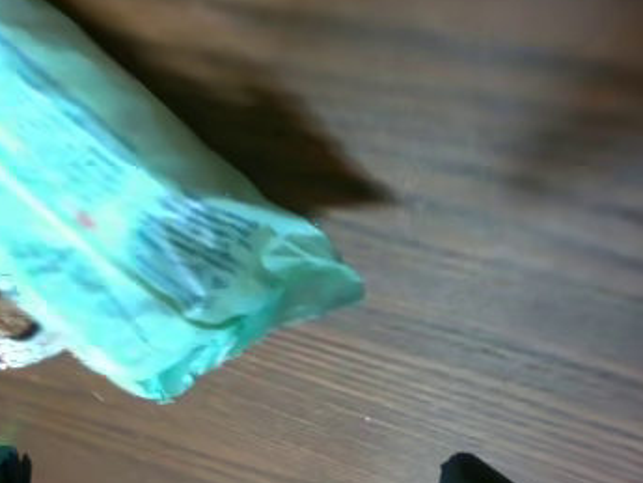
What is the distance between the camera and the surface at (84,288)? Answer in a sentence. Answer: The surface at (84,288) has a depth from the camera of 12.6 centimetres.
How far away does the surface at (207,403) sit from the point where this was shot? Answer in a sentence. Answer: Looking through the camera, the surface at (207,403) is about 19.5 centimetres away.
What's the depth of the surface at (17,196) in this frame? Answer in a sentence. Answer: From the viewpoint of this photo, the surface at (17,196) is 11.6 centimetres away.
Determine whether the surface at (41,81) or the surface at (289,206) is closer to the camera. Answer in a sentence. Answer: From the camera's viewpoint, the closer of the surface at (41,81) and the surface at (289,206) is the surface at (41,81).
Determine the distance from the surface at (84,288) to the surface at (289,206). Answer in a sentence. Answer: distance from the surface at (84,288) to the surface at (289,206) is roughly 4.8 centimetres
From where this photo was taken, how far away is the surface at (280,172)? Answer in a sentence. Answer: The camera depth at the surface at (280,172) is 12.5 centimetres.
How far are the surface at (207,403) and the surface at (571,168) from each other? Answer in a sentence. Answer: distance from the surface at (207,403) to the surface at (571,168) is roughly 13.6 centimetres
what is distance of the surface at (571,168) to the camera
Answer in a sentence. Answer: The surface at (571,168) appears at a camera distance of 10.4 centimetres.
